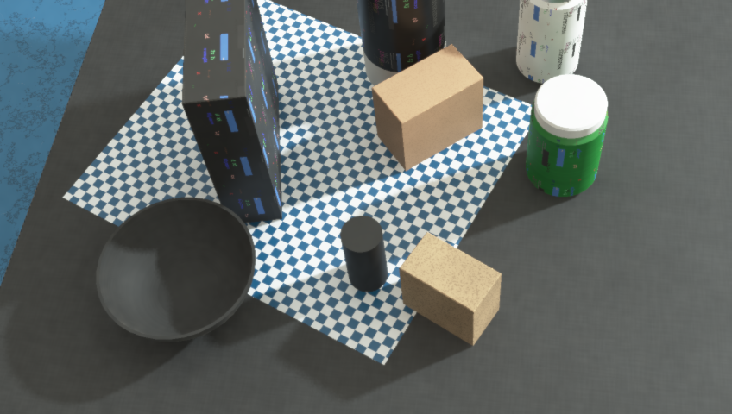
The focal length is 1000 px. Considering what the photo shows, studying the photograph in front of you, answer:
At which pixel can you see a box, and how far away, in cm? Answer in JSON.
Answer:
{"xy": [234, 104], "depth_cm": 83.7}

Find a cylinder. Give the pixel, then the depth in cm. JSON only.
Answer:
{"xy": [364, 253], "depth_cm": 88.2}

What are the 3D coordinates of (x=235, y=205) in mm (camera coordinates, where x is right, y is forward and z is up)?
(-127, 968, 1)

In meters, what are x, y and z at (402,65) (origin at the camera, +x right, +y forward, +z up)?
(0.037, 1.021, 0.145)

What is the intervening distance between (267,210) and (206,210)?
0.059 metres

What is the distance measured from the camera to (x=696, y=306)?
2.985ft

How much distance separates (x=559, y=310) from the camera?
91.9 centimetres

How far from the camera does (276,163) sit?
0.996m

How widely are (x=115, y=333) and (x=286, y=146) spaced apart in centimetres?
25.8

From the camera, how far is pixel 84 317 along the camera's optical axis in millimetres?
956

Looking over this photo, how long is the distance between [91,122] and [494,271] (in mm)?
484

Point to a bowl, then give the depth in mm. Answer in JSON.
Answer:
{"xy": [176, 269], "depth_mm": 971}

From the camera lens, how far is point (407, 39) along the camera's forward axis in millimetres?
988

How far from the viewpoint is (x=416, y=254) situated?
0.881m

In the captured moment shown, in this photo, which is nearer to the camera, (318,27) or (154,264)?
(154,264)

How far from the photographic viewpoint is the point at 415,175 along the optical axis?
1.010m

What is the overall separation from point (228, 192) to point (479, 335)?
0.888ft

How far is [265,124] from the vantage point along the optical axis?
939 millimetres

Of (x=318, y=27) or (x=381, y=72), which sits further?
(x=318, y=27)

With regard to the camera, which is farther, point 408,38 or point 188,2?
point 408,38

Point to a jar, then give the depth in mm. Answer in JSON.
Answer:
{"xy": [566, 134], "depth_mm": 895}
